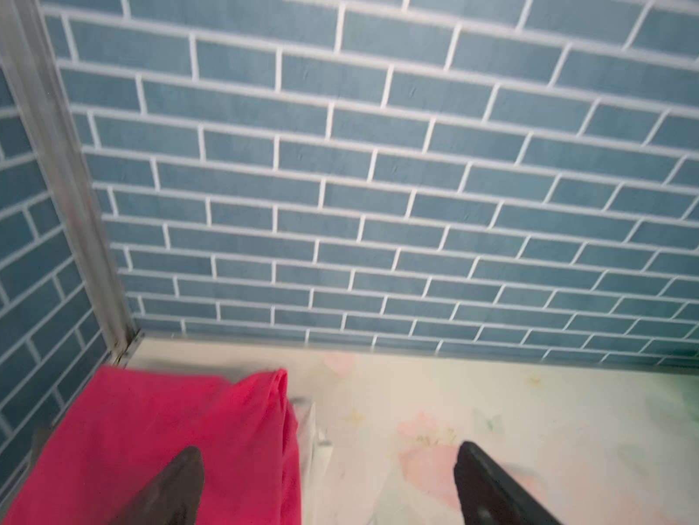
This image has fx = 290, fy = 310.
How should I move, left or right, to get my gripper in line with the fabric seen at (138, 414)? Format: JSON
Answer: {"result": "left"}
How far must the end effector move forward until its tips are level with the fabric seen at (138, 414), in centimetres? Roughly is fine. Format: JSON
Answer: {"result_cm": 14}
